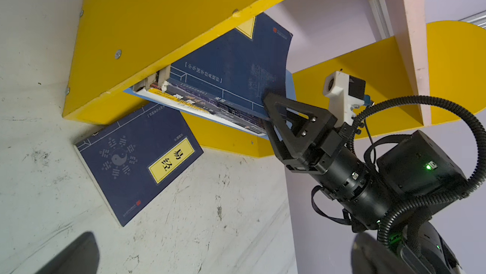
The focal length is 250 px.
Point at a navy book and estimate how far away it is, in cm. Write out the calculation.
Pixel: (135, 156)
Endpoints: (97, 186), (191, 131)
Apparent size = √((191 − 97)² + (186 − 131)²) = 109 px
Real size ≈ 18.1 cm
Distance = focal length × real size ÷ apparent size = 250 × 18.1 ÷ 109 = 41.5 cm
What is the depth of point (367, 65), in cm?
59.1
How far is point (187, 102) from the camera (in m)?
0.298
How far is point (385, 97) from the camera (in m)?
0.555
